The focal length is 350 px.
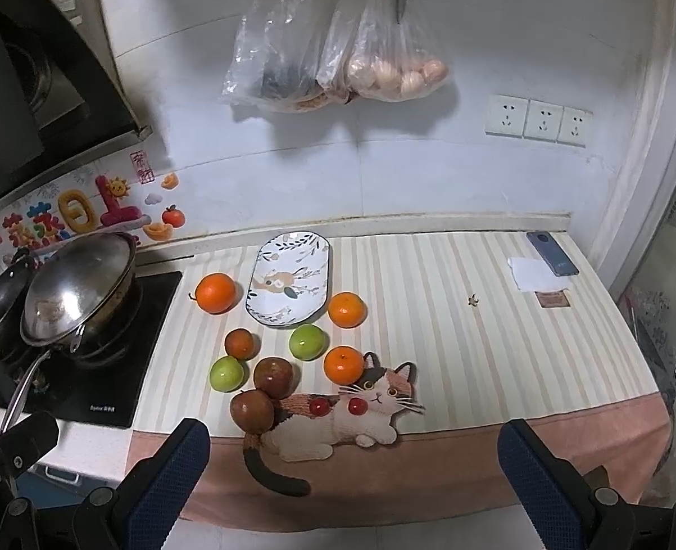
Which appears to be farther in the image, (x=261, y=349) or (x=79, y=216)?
(x=79, y=216)

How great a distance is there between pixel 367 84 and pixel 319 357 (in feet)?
1.529

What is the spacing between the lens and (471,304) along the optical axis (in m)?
0.632

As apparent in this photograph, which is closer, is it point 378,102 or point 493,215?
point 378,102

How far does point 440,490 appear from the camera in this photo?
40.2 cm

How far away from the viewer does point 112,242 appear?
2.088 ft

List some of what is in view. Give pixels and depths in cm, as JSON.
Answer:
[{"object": "empty oval patterned plate", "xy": [290, 278], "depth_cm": 72.0}, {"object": "cat-shaped mat", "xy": [349, 418], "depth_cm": 48.9}, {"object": "phone", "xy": [552, 260], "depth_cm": 69.8}]

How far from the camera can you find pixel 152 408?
0.525m

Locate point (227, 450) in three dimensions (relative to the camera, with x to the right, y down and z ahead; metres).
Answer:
(-0.174, 0.263, 0.463)

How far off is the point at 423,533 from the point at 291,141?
1271mm

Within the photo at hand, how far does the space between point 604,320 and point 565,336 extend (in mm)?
128

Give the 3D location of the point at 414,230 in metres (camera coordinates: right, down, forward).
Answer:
(0.180, -0.106, 0.803)

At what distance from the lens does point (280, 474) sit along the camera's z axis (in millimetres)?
432

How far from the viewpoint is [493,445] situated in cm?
42.9

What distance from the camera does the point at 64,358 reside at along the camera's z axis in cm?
61.7

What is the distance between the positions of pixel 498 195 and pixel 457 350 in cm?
40.8

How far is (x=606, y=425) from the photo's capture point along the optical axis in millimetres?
410

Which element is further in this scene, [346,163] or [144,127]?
[346,163]
